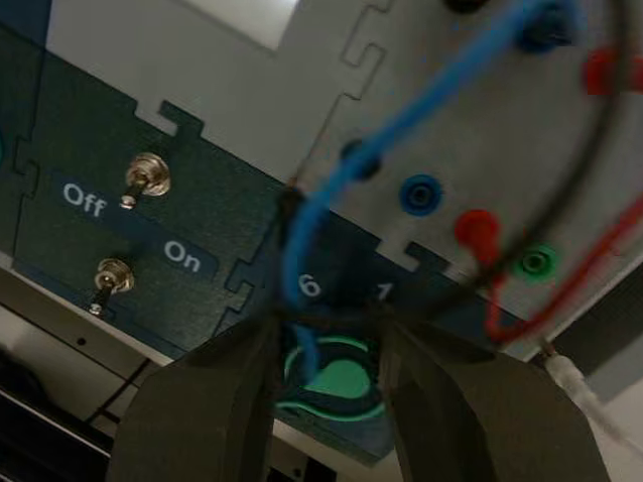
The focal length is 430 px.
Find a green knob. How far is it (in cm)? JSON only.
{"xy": [337, 381], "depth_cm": 16.1}
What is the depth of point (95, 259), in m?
0.189
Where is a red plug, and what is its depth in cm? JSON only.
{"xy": [476, 227], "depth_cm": 14.2}
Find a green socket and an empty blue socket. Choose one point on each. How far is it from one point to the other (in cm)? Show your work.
Green socket: pixel (536, 262), depth ~ 14.6 cm
Empty blue socket: pixel (420, 194), depth ~ 14.4 cm
Difference in the image plane ~ 4.6 cm
Depth difference = 14.6 - 14.4 = 0.2 cm
Straight-line distance = sqrt(difference in the image plane**2 + depth difference**2) = sqrt(4.6**2 + 0.2**2) = 4.6 cm
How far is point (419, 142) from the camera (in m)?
0.137
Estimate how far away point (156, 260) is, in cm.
18.2
